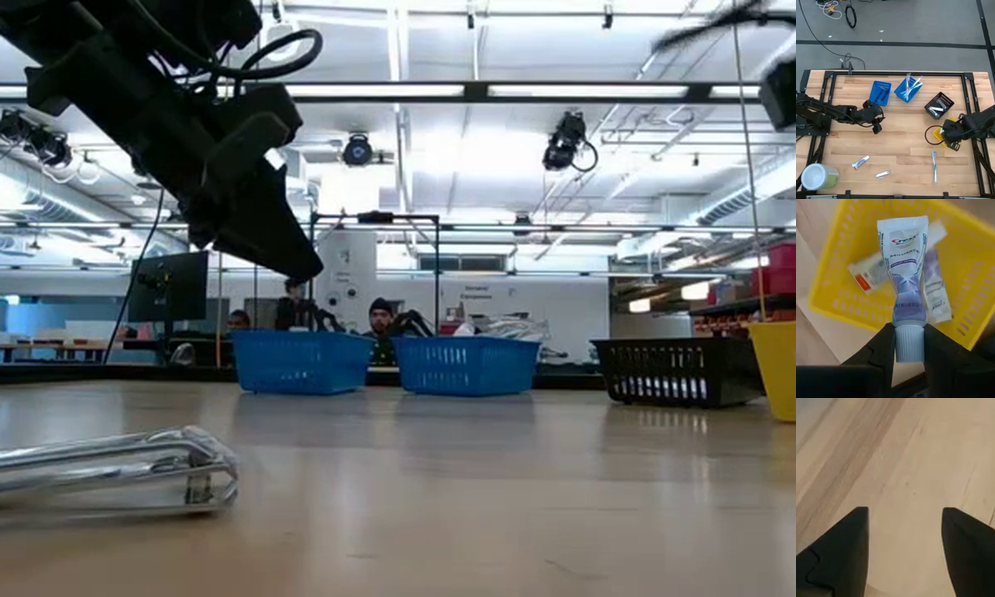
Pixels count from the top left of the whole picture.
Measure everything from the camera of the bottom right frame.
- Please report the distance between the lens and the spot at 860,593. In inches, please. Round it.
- Approx. 4 in
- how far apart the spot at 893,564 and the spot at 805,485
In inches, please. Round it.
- Approx. 3 in
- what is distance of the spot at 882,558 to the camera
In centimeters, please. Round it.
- Approx. 20 cm
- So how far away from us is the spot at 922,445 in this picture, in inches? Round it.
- Approx. 9 in
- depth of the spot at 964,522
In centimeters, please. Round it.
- Approx. 9 cm
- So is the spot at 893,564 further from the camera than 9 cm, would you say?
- Yes
